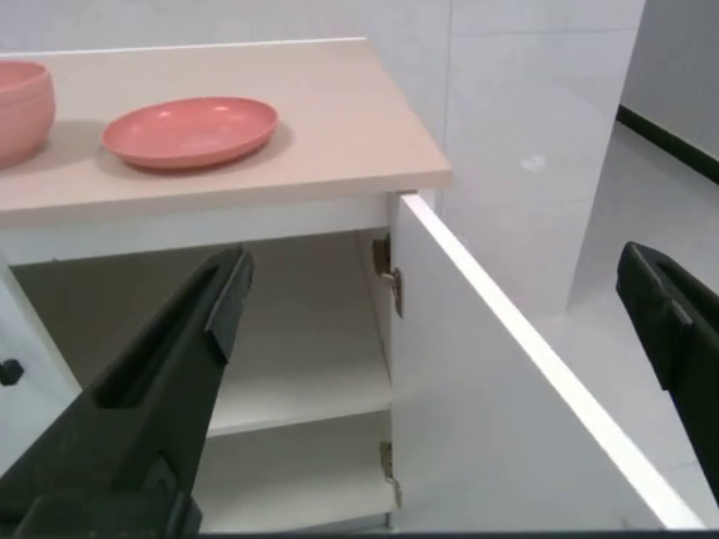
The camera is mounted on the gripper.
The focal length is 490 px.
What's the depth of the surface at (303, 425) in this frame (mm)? The camera is separated from the surface at (303, 425) by 923 mm.
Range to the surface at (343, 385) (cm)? In camera coordinates, the surface at (343, 385) has a depth of 70.6 cm.
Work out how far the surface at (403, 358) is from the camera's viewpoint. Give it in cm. The distance between the lens and the surface at (403, 358) is 58.4 cm.
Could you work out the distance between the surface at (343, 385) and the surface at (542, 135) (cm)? The 3D distance between the surface at (343, 385) and the surface at (542, 135) comes to 75.9 cm.
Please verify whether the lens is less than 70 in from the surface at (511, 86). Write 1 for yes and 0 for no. 1
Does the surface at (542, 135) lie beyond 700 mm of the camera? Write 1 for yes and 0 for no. 1
